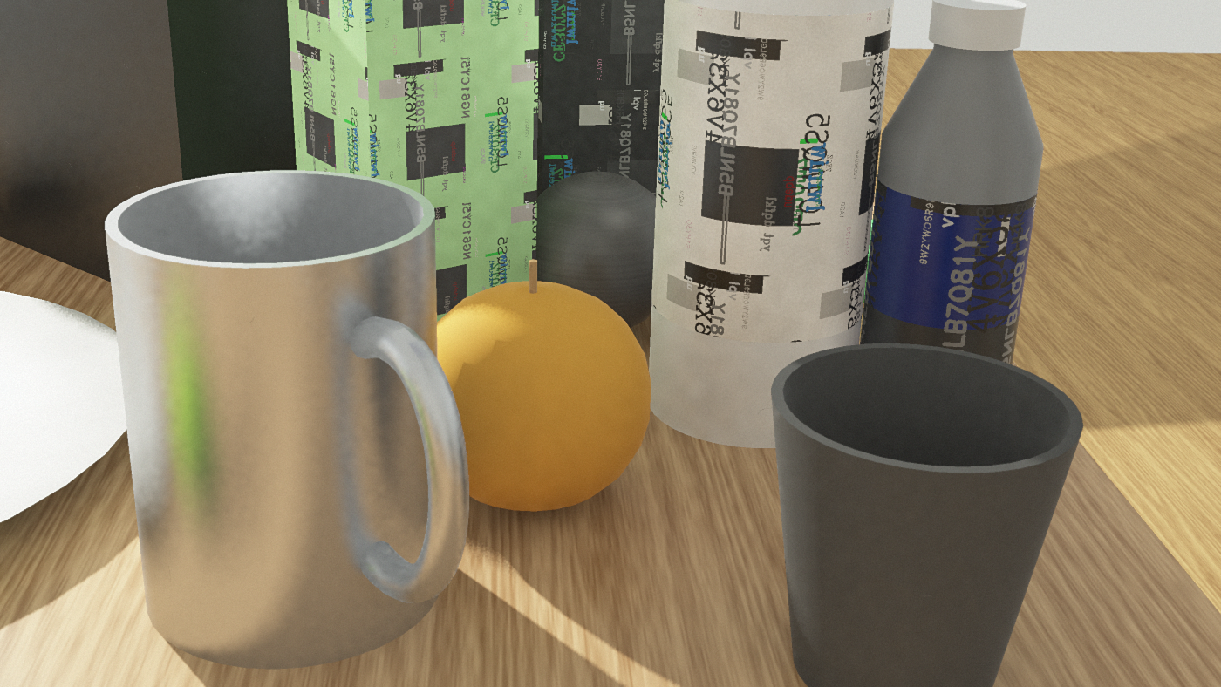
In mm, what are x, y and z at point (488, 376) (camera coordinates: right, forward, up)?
(-36, 425, -10)

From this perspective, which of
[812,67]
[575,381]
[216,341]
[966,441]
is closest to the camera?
[216,341]

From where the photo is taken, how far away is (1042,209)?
3382mm

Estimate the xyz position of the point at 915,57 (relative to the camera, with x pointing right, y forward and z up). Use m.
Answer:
(1.056, 5.032, 0.993)

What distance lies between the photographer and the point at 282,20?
0.602m

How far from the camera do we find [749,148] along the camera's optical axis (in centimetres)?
46.8

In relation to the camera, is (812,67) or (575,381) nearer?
(575,381)

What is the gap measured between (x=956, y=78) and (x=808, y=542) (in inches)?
7.46

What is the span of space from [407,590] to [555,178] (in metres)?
0.314

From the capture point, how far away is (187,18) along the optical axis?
22.28 inches

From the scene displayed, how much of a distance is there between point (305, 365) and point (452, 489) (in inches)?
1.86

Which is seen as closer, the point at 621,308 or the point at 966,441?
the point at 966,441

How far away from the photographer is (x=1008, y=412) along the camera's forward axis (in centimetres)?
38.3

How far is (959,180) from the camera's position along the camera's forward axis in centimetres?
47.3

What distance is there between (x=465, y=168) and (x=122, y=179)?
0.172m

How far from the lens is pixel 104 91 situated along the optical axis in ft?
1.975

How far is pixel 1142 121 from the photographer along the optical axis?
4234 mm
